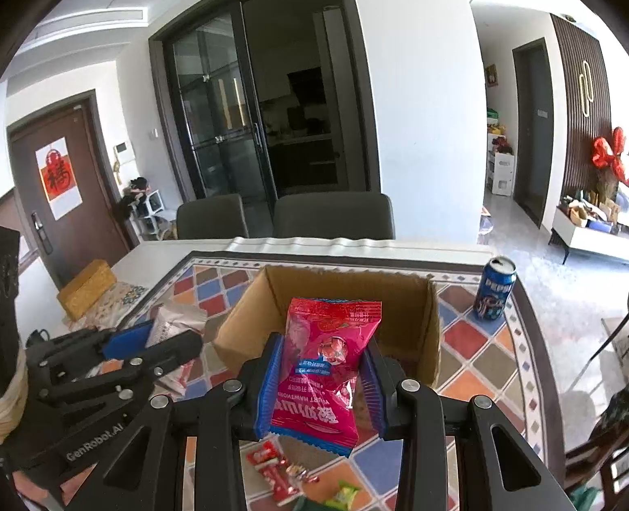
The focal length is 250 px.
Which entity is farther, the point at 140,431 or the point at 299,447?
the point at 299,447

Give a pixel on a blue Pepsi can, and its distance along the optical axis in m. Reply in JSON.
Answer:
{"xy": [494, 291], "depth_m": 0.329}

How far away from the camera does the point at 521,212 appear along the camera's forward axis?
2208mm

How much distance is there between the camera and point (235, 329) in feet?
0.927

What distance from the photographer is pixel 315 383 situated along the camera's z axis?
90mm

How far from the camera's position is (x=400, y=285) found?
29.2 cm

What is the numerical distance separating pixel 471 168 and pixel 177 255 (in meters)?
1.421

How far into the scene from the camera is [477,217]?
120.7 cm

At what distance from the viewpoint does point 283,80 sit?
292.1cm

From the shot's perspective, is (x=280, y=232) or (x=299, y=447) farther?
(x=280, y=232)

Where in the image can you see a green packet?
(345,492)

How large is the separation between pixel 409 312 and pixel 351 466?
0.216m

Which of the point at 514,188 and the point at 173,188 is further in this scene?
the point at 514,188

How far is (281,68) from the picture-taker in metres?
2.804

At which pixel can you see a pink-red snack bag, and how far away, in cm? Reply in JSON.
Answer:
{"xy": [325, 369], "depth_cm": 9.2}

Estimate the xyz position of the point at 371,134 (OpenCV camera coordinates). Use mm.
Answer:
(291, -630, 1168)

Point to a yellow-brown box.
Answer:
[86, 288]

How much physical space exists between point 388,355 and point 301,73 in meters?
3.648

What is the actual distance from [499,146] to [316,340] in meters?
3.668

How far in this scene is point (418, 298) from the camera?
292 millimetres

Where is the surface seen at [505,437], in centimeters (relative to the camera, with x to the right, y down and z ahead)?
(5.5, 5.2, 4.2)
